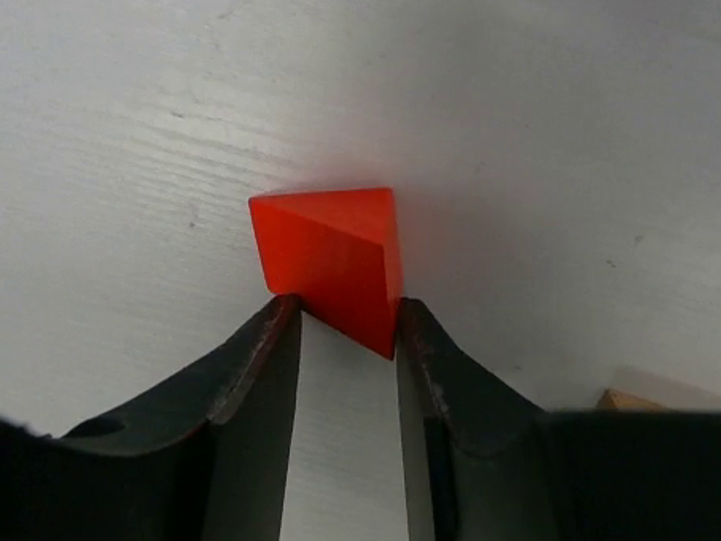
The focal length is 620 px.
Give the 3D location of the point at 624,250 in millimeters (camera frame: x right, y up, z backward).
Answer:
(63, 5, -147)

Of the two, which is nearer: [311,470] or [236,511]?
[236,511]

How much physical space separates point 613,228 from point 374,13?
2.90 inches

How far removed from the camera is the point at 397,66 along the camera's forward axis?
13.3cm

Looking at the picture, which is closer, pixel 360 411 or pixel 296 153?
pixel 296 153

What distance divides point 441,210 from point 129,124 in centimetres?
7.5

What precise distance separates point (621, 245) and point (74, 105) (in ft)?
0.434

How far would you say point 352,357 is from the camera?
165 mm

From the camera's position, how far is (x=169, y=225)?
15.3cm

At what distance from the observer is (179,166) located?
0.480 feet

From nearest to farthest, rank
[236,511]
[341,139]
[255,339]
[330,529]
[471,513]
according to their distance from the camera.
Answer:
[471,513], [236,511], [255,339], [341,139], [330,529]

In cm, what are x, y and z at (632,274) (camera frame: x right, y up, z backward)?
(6.6, -0.1, -14.9)

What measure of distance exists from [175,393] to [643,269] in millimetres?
113

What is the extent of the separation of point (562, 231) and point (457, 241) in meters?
0.025

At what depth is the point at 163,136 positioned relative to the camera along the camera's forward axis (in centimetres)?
14.3

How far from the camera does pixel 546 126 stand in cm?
13.6

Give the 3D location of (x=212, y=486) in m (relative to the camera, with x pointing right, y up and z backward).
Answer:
(-0.016, -0.023, -0.069)

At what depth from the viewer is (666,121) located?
0.438ft

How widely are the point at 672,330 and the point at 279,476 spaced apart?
0.104 metres

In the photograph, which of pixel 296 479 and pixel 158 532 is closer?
pixel 158 532

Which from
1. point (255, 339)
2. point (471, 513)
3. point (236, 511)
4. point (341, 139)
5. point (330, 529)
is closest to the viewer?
point (471, 513)

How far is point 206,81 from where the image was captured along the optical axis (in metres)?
0.137

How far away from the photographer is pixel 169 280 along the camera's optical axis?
0.523 feet
